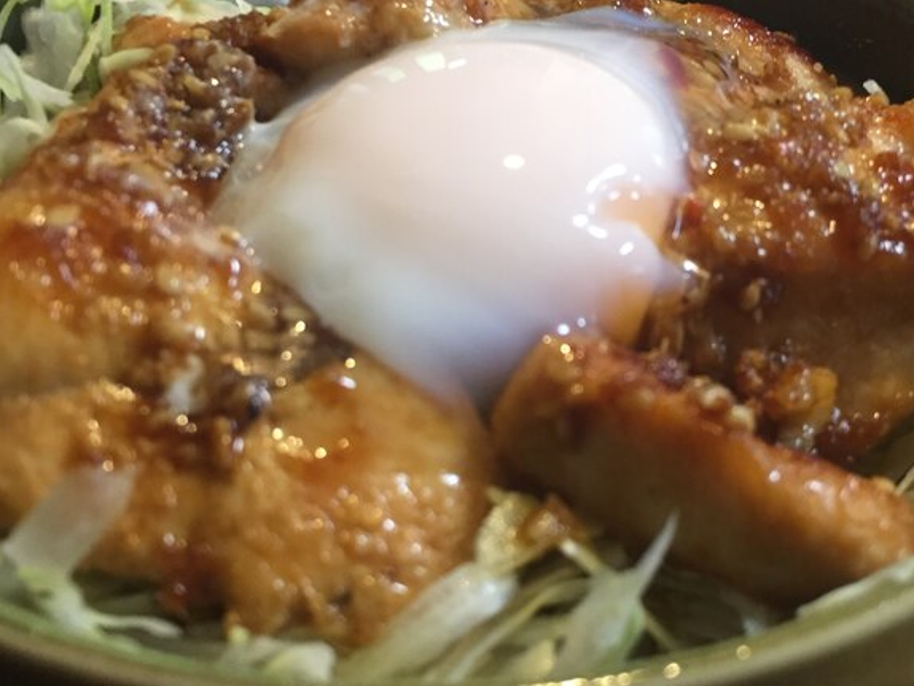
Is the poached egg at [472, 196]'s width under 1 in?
No
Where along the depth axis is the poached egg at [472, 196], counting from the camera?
Maybe 9.6 in.
